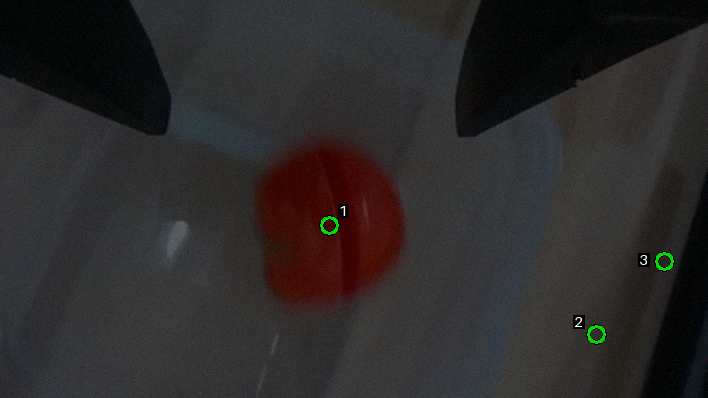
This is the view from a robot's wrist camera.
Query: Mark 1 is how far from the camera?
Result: 6.1 in or so.
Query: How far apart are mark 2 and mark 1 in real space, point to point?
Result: Best guess: 6.1 in.
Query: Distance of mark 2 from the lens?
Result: Roughly 8.7 in from the viewpoint.
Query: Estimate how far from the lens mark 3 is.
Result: About 9.0 in from the camera.
